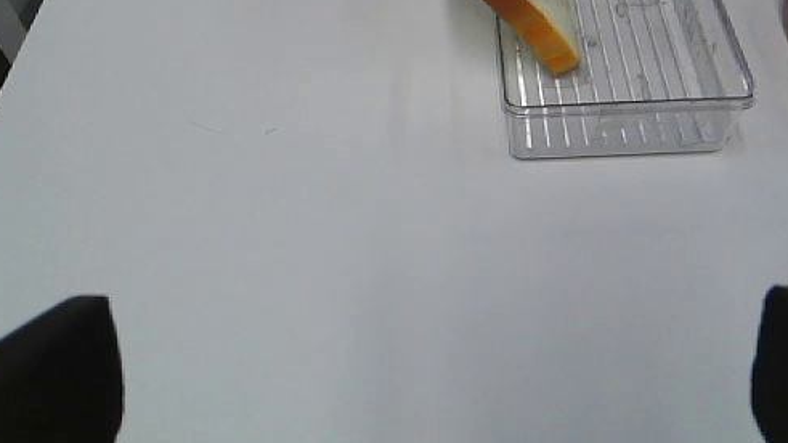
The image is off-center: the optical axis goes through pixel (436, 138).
Q: Estimate the position of the crust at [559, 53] with respect to the gripper's fingertips: three numbers x, y, z in m, camera axes x right, y down, z forward.
A: (0.074, -0.083, 0.356)
